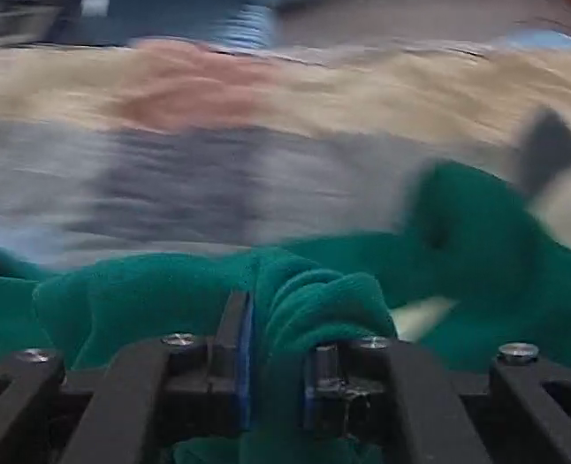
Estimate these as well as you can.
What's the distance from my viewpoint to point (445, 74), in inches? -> approximately 33.3 inches
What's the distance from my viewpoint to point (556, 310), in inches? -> approximately 19.0 inches
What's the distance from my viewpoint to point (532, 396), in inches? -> approximately 3.4 inches
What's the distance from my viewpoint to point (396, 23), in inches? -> approximately 89.6 inches
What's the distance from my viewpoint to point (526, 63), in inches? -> approximately 32.8 inches
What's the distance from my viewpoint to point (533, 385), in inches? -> approximately 3.5 inches
